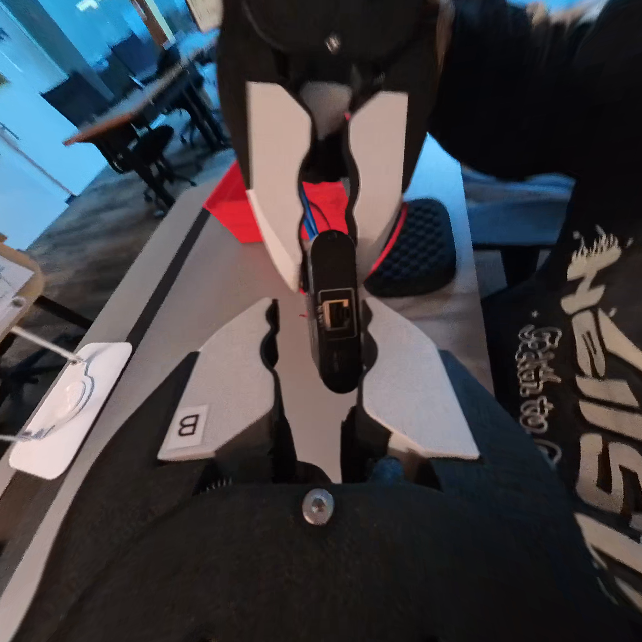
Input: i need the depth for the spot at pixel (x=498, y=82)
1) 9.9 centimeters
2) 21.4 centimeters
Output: 2)
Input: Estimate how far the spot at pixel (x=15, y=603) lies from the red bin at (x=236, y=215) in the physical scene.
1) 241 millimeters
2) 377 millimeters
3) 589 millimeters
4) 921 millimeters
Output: 3)
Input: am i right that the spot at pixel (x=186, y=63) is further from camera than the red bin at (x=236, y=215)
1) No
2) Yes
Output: 2)
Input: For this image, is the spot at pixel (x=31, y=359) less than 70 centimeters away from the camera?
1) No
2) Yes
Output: 1)
